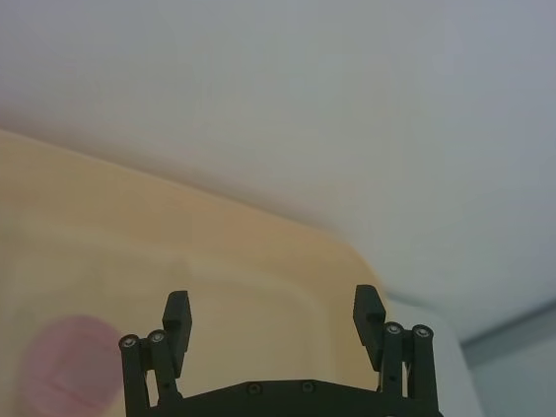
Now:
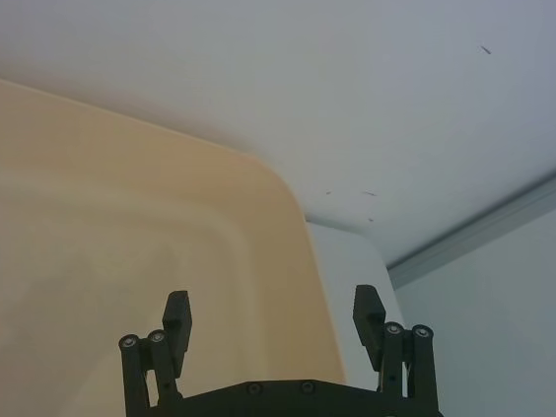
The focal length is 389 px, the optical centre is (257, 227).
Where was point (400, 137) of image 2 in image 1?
[479, 229]
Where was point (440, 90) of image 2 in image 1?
[520, 190]
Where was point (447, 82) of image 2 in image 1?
[526, 184]
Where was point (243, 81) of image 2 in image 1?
[340, 181]
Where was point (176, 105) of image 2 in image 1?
[279, 198]
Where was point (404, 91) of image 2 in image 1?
[485, 191]
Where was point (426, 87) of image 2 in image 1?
[506, 188]
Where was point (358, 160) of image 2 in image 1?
[436, 247]
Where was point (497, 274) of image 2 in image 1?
out of view
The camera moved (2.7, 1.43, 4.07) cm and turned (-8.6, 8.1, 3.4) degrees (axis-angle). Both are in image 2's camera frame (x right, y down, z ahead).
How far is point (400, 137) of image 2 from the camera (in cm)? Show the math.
In image 1: (479, 229)
Lens distortion: small
Without the rotation = (479, 229) rotated by (8.6, -8.1, -3.4) degrees = (411, 161)
Shift in y = 161 - 137 = 24 px
Pixels from centre = 161 - 227 = -66 px
Depth = (focal length * move down - pixels from centre * move ahead) / shift = (389 * 1.43 - (-66) * 4.07) / 24 = (556.27 - (-268.62)) / 24 = 824.89 / 24 = 34.4 cm
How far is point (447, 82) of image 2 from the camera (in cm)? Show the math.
In image 1: (526, 184)
Lens distortion: small
Without the rotation = (526, 184) rotated by (8.6, -8.1, -3.4) degrees = (454, 116)
Shift in y = 116 - 82 = 34 px
Pixels from centre = 116 - 227 = -111 px
Depth = (focal length * move down - pixels from centre * move ahead) / shift = (389 * 1.43 - (-111) * 4.07) / 34 = (556.27 - (-451.77)) / 34 = 1008.04 / 34 = 29.6 cm
